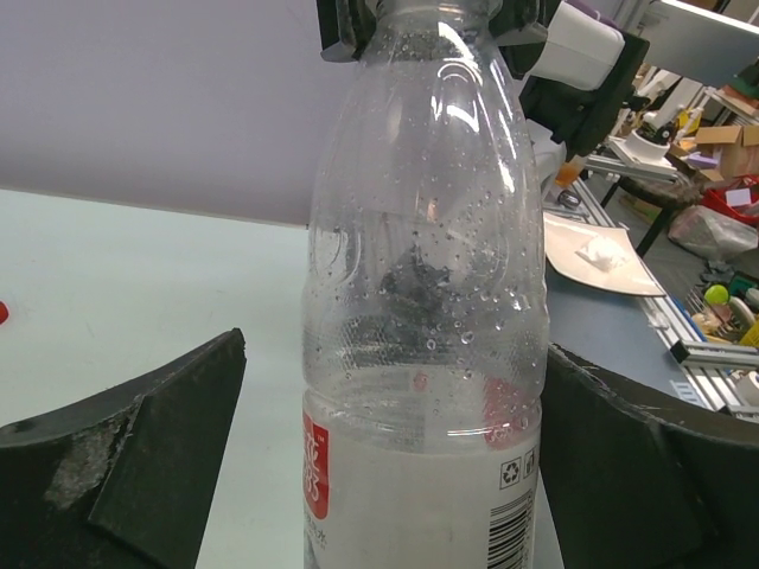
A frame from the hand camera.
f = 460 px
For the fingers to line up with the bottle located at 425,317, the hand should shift 1.0 centimeters right.
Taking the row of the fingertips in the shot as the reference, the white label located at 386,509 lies below it.
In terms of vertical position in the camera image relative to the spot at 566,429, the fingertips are further up.
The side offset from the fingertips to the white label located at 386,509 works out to 0.2 centimeters right.
